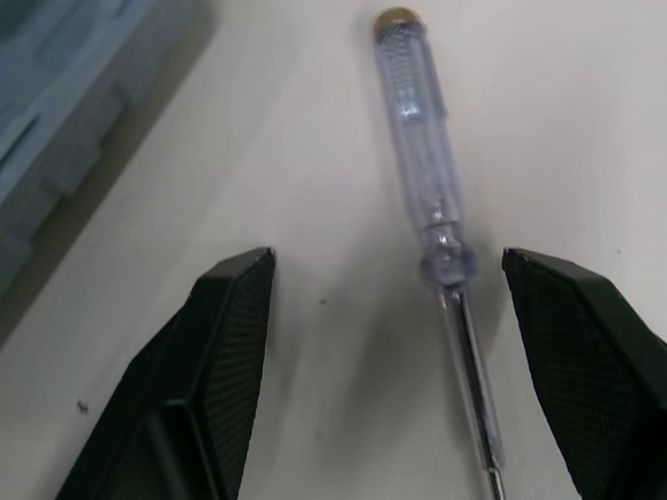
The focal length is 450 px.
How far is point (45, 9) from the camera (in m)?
0.096
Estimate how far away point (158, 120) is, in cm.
10.7
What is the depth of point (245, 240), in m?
0.101
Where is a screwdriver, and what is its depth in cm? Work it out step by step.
Location: (417, 120)
Edge pixels: (422, 259), (470, 249)
Size in the image = sqrt((470 - 422)^2 + (259 - 249)^2) = 49 px
Physical size: about 1.1 cm
Depth = focal length * physical size / size in the image = 450 * 1.1 / 49 = 10.1 cm
